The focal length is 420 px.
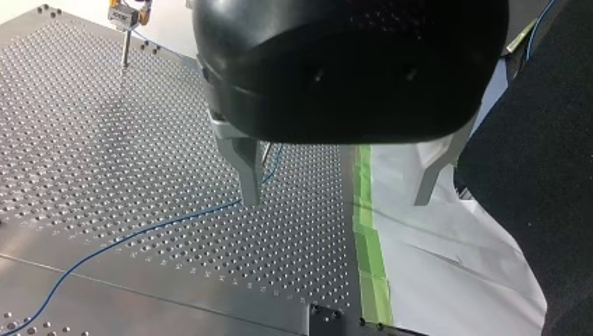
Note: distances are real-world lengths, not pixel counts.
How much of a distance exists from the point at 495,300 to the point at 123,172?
2.259 ft

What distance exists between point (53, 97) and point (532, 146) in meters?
0.973

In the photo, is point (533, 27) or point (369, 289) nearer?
point (369, 289)

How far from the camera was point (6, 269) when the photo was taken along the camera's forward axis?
48.5 centimetres

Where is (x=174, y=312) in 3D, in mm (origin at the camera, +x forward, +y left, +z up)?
(520, 155, -161)

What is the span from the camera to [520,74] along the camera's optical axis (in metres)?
1.019

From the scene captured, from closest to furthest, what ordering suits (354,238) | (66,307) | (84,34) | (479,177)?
(66,307), (354,238), (84,34), (479,177)

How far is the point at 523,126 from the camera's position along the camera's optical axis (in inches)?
38.25

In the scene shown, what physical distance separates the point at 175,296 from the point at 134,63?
2.050ft

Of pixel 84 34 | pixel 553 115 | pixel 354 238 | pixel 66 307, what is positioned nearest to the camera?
pixel 66 307

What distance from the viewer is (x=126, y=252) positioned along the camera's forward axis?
563 mm

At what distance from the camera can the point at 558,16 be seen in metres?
0.925

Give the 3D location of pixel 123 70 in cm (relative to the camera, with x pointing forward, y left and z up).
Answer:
(91.8, 38.2, 23.8)

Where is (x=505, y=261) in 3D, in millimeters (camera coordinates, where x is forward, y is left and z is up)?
(900, -431, -168)

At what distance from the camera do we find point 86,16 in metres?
1.051

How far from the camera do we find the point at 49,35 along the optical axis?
3.014ft

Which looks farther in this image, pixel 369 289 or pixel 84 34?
pixel 84 34

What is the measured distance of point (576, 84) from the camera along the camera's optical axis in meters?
0.859

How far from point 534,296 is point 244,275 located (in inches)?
23.59

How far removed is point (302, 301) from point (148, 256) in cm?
22.0

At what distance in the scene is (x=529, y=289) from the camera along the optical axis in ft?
2.796

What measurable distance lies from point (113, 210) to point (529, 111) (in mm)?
882

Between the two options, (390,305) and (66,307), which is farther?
(390,305)
